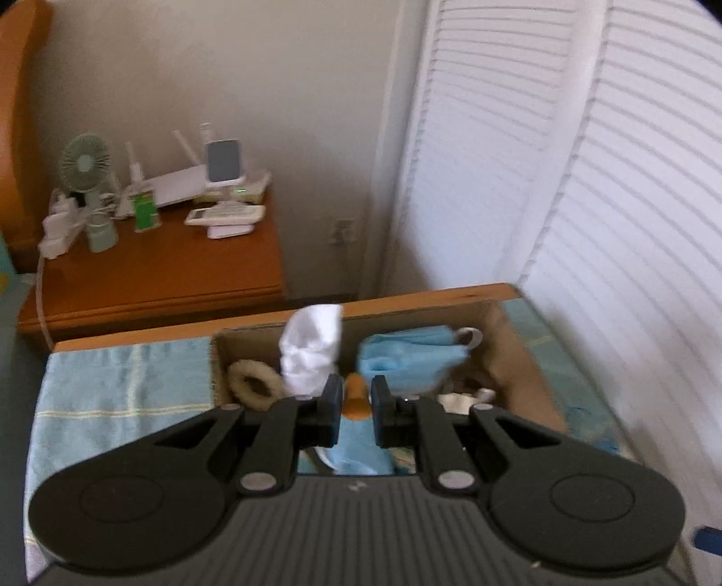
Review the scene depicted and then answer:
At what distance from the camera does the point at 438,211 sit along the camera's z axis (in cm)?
68.4

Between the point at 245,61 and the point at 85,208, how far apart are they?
1.490 ft

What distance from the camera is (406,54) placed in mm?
608

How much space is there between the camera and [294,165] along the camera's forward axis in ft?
2.462

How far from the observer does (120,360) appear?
0.263 metres

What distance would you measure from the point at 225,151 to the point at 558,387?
58.7 cm

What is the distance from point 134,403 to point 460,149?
63.3 cm

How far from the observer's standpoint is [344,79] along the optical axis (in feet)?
2.095

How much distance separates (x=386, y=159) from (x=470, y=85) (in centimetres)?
33.2

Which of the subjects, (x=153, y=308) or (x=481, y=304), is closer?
(x=481, y=304)

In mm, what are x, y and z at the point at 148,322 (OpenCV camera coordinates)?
(-292, 27, 407)

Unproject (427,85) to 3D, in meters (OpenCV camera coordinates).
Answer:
(0.157, -0.485, 0.621)

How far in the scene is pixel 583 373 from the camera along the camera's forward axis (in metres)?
0.329

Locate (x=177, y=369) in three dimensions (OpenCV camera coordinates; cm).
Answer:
(-16.2, 6.0, 26.8)

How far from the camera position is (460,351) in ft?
0.800

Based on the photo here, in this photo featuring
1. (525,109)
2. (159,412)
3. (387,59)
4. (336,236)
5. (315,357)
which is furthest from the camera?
(336,236)

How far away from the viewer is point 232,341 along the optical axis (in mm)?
219

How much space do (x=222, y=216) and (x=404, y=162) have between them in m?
0.471

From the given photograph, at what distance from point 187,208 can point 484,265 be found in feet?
1.873

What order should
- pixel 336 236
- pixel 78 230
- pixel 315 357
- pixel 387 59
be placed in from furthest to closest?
pixel 336 236
pixel 387 59
pixel 78 230
pixel 315 357

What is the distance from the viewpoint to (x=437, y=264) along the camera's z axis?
0.720 m

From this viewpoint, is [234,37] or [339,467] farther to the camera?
[234,37]

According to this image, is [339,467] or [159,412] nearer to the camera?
[339,467]
